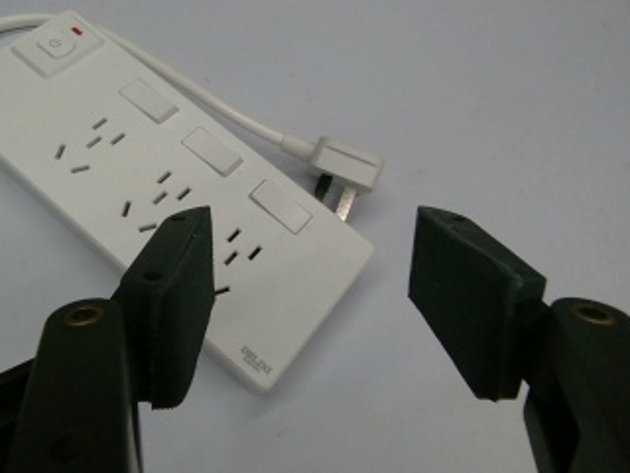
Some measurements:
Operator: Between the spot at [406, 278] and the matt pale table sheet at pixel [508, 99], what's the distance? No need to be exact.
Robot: 16 cm.
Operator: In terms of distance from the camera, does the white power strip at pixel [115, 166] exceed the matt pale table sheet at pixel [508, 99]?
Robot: No.
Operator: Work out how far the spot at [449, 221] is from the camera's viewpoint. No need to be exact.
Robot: 10 cm.
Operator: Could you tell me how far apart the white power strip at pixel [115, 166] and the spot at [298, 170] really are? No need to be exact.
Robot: 10 cm.
